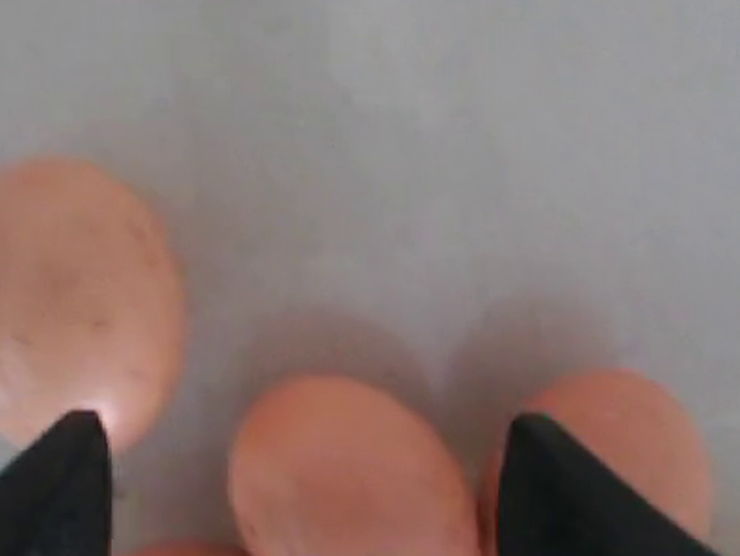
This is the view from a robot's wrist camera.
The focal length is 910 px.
* **depth reading for the spot at pixel (374, 170):** 191 mm
* **dist the spot at pixel (374, 170) to the spot at pixel (142, 395):** 68 mm
* **the spot at pixel (138, 95) depth:** 180 mm
* **measured depth of the spot at pixel (610, 250):** 205 mm
* **measured depth of the spot at pixel (142, 395):** 157 mm
